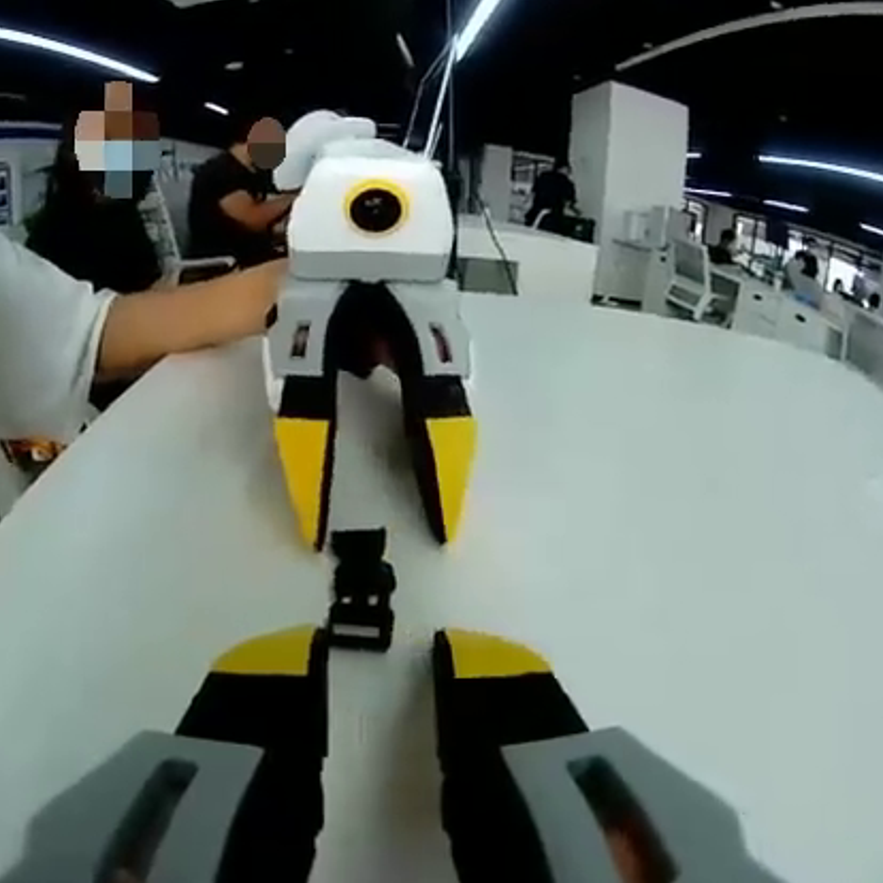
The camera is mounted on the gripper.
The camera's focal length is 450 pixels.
How far should the jaws open to grab the buckle?
=> Somewhere near 0.9 inches.
What's the camera's distance to the buckle?
=> Somewhere near 6.0 inches.
